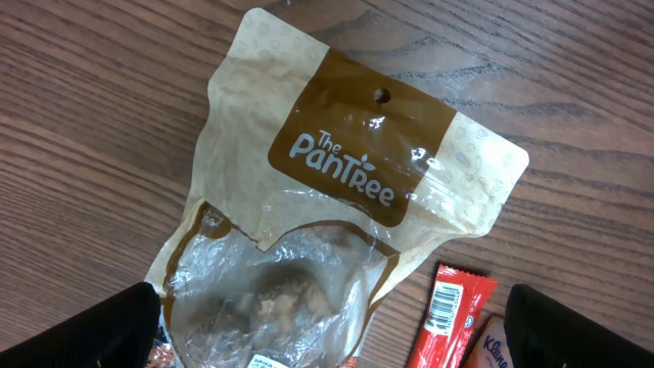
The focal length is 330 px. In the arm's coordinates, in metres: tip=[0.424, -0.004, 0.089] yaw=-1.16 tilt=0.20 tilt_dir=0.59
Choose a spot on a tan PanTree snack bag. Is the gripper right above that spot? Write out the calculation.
Tan PanTree snack bag: at (351, 174)
Spot straight below the gripper: (331, 219)
Gap right in the image ~ 0.010 m
Gap up in the image ~ 0.022 m
Image right, in the arm's axes = (cos(yaw), sin(yaw)) = (cos(-1.16), sin(-1.16)) = (0.399, -0.917)
Image up, in the arm's axes = (-sin(yaw), cos(yaw)) = (0.917, 0.399)
Move = gap right * image right + gap up * image up = 0.010 * (0.399, -0.917) + 0.022 * (0.917, 0.399) = (0.024, 0.000) m
New position = tip + move = (0.424, -0.004) + (0.024, 0.000) = (0.448, -0.004) m
Distance to move = sqrt(0.024**2 + 0.000**2) = 0.024 m
Lined up (within 0.02 m)? 0.024 >= 0.02, so no
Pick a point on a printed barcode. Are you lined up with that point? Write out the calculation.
Printed barcode: at (448, 291)
Spot straight below the gripper: (331, 219)
Gap right in the image ~ 0.066 m
Gap up in the image ~ -0.051 m
Image right, in the arm's axes = (cos(yaw), sin(yaw)) = (cos(-1.16), sin(-1.16)) = (0.399, -0.917)
Image up, in the arm's axes = (-sin(yaw), cos(yaw)) = (0.917, 0.399)
Move = gap right * image right + gap up * image up = 0.066 * (0.399, -0.917) + (-0.051) * (0.917, 0.399) = (-0.020, -0.081) m
New position = tip + move = (0.424, -0.004) + (-0.020, -0.081) = (0.404, -0.085) m
Distance to move = sqrt((-0.020)**2 + (-0.081)**2) = 0.083 m
Lined up (within 0.02 m)? 0.083 >= 0.02, so no
